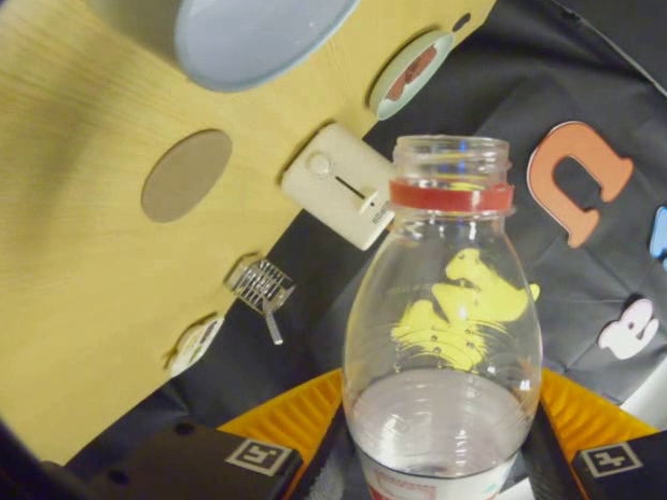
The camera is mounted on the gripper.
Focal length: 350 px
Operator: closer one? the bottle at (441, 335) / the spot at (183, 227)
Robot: bottle at (441, 335)
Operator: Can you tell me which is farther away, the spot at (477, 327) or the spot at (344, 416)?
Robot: spot at (344, 416)
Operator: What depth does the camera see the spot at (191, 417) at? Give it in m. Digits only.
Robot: 1.003
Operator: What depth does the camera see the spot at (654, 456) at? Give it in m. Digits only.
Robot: 0.042
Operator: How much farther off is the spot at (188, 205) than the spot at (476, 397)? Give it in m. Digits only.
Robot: 0.266
